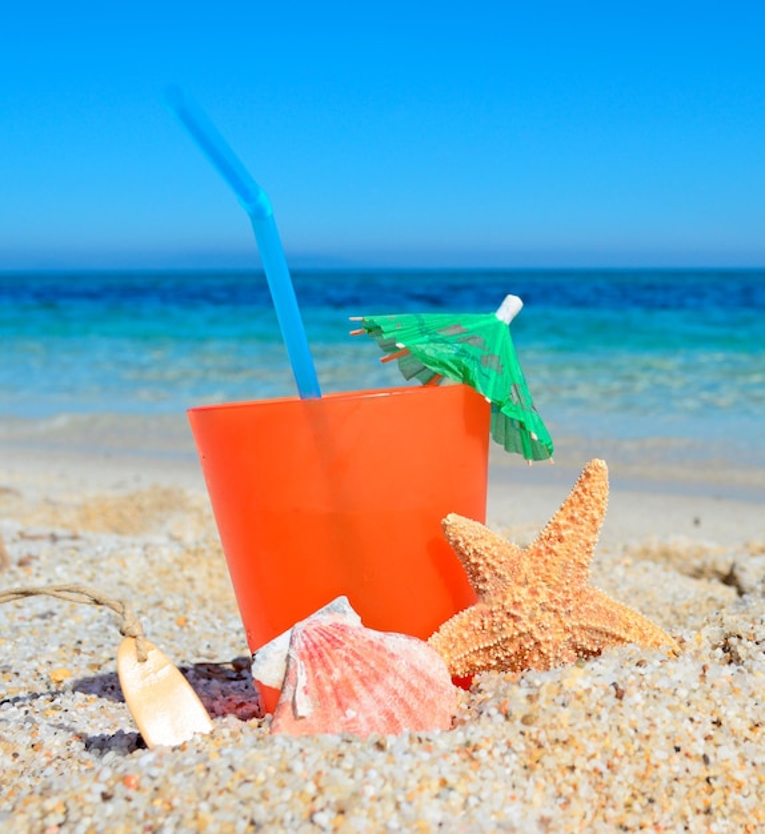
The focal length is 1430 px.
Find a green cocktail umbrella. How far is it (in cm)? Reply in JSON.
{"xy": [468, 365], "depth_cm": 42.2}
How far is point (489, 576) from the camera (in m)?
0.413
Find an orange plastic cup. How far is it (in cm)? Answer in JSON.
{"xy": [345, 502], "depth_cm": 40.9}
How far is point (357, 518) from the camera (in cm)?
41.1
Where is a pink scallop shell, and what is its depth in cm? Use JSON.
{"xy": [361, 682], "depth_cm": 38.5}
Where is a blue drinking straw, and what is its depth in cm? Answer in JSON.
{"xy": [263, 235], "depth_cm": 40.1}
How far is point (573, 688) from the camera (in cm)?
38.5
